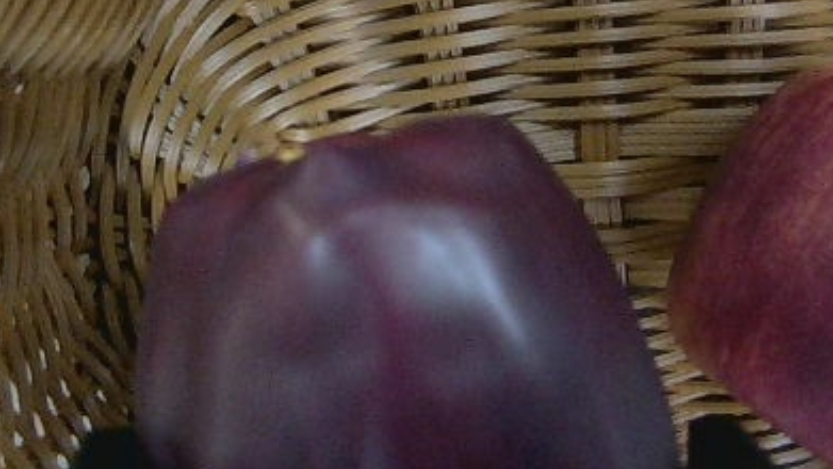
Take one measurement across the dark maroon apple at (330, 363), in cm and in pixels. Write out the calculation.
True span ≈ 7.7 cm
Edge pixels: (137, 363), (652, 363)
Apparent span = 652 - 137 = 515 px
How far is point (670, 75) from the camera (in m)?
0.220
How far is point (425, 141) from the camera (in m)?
0.145
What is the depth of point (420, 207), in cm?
13.6
